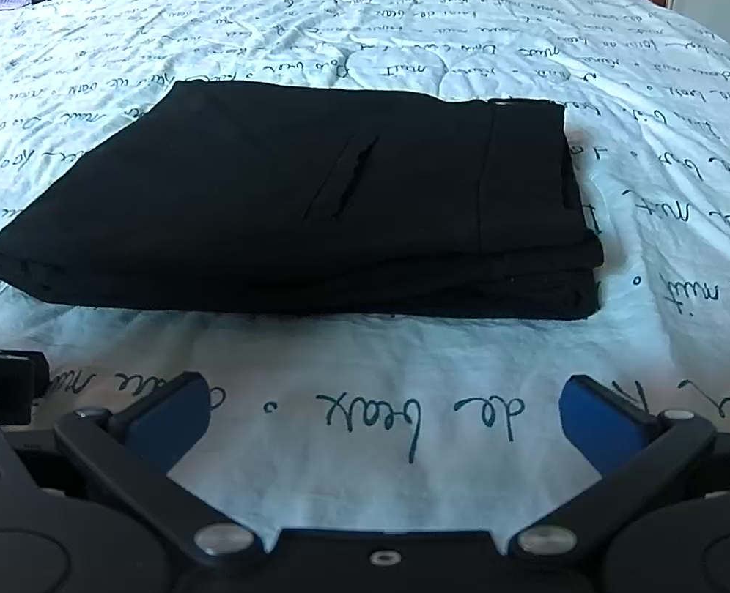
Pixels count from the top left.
In this photo, does pixel x=548, y=354 lie less than 10 cm from the point the shot was taken from? Reply YES or NO.
NO
In this photo, does pixel x=52, y=25 lie less than 100 cm from the point the shot was taken from? Reply YES or NO.
YES
In this photo, does pixel x=144, y=228 lie less than 10 cm from the point the shot was taken from? Reply YES or NO.
NO
In this photo, does pixel x=245, y=105 lie less than 65 cm from the point the shot was taken from? Reply YES or NO.
YES
In this photo, does pixel x=393, y=355 lie less than 8 cm from the point the shot was taken from? Reply YES or NO.
NO
